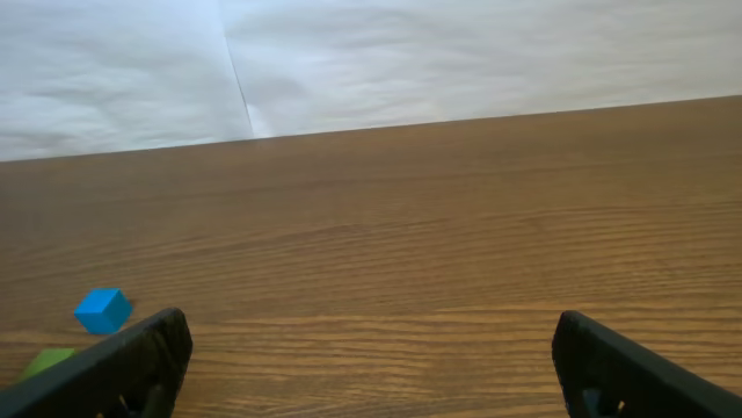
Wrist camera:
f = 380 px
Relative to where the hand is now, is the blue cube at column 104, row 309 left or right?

left

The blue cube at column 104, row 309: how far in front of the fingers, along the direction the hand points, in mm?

161 millimetres

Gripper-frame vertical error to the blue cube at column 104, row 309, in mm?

down: 145 millimetres

